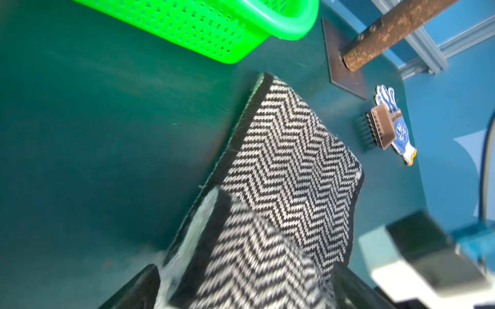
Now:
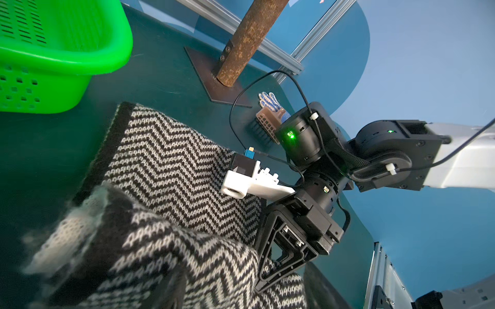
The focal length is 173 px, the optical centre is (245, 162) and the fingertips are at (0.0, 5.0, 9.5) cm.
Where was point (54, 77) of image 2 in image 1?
[252, 35]
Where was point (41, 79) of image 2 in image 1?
[244, 35]
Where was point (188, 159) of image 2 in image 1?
[301, 141]
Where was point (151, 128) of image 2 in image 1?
[280, 103]
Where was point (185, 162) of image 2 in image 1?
[298, 142]
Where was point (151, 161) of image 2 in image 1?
[274, 135]
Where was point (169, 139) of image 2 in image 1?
[291, 118]
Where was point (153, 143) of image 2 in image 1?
[279, 119]
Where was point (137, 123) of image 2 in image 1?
[272, 97]
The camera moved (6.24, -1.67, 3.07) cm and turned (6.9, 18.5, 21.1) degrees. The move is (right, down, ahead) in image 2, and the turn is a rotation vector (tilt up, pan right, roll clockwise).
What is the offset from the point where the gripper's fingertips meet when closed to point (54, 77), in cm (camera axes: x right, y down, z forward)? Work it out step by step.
Match in image 1: (252, 35)
Lens distortion: small
Without the rotation = (252, 35) rotated by (-6.9, -18.5, -21.1) degrees = (154, 72)
Disparity in x = 154 - 54 = 100 px
Pixels from centre = 154 - 245 = -91 px
Depth = (focal length * move right - pixels from centre * move ahead) / disparity = (173 * 6.24 - (-91) * 3.07) / 100 = (1079.52 - (-279.37)) / 100 = 1358.89 / 100 = 13.6 cm
Right of the camera ≈ -15.0 cm
Down from the camera ≈ -6.3 cm
Offset = (right, down, depth) - fingertips = (-15.0, -6.3, 13.6) - (0.0, 5.0, 9.5) = (-15.0, -11.3, 4.1) cm
Between the fingers? no
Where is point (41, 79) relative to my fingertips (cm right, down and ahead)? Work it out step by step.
Match in image 1: (244, 35)
Lens distortion: small
Without the rotation = (244, 35) rotated by (-6.9, -18.5, -21.1) degrees = (145, 73)
Disparity in x = 145 - 41 = 104 px
Pixels from centre = 145 - 245 = -100 px
Depth = (focal length * move right - pixels from centre * move ahead) / disparity = (173 * 6.24 - (-100) * 3.07) / 104 = (1079.52 - (-307)) / 104 = 1386.52 / 104 = 13.3 cm
Right of the camera ≈ -15.7 cm
Down from the camera ≈ -6.1 cm
Offset = (right, down, depth) - fingertips = (-15.7, -6.1, 13.3) - (0.0, 5.0, 9.5) = (-15.7, -11.1, 3.8) cm
Between the fingers? no
